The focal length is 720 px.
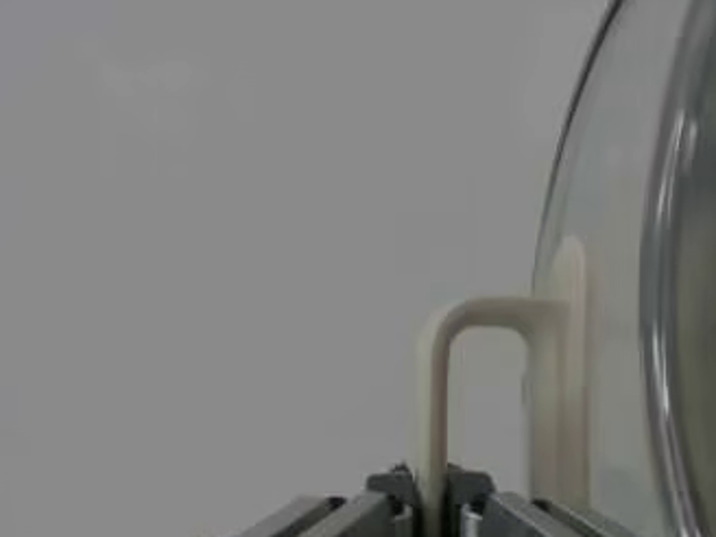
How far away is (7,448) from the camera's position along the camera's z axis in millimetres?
514

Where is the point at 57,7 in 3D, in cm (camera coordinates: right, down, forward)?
(-21.8, -18.9, 54.1)

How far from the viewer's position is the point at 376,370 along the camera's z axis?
1.681ft

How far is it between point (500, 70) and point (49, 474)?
1.434 ft

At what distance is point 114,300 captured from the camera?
52.3cm

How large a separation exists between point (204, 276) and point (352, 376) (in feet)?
0.424

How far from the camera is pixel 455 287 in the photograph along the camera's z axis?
518 millimetres

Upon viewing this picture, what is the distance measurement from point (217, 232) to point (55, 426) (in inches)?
7.03

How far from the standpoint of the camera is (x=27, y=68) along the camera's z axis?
0.537m

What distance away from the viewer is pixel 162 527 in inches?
19.87

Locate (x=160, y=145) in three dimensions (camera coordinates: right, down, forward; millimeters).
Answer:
(-142, -89, 532)

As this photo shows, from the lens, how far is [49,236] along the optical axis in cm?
52.6

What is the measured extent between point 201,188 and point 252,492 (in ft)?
0.722

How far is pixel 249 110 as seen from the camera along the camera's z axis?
0.538 m
